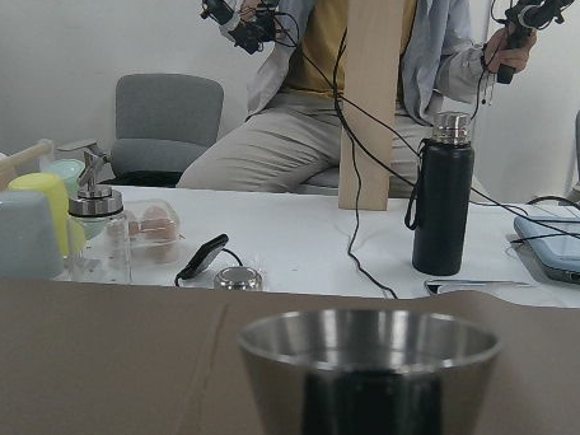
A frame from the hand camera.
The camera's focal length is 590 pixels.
The estimated depth of the surface at (531, 302) from the camera is 68.1 centimeters.
Looking at the surface at (392, 19) and the surface at (406, 275), the one further back is the surface at (392, 19).
Looking through the camera, the surface at (350, 224) is about 104.4 centimeters away.
The depth at the surface at (8, 237) is 58.3 centimeters.
